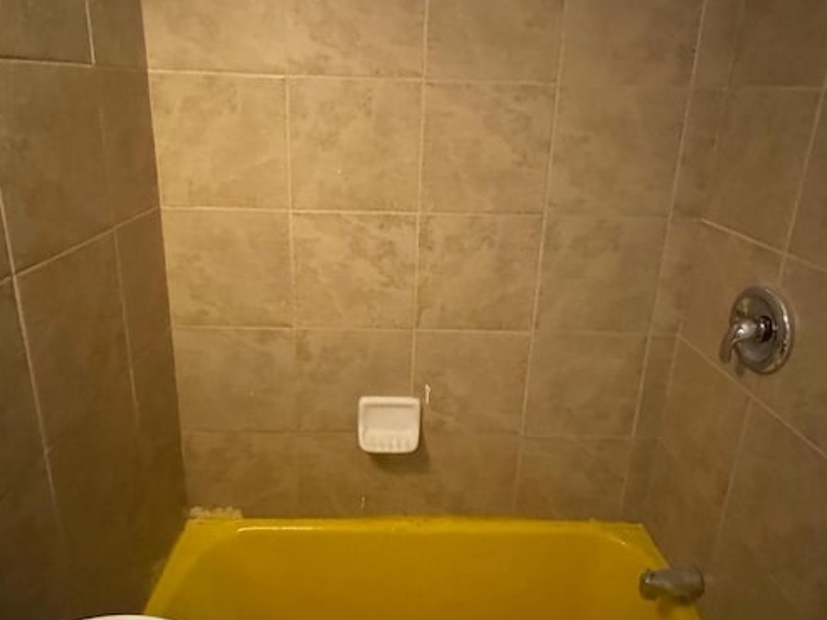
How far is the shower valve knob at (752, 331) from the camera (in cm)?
89.2
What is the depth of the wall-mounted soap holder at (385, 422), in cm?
119.7
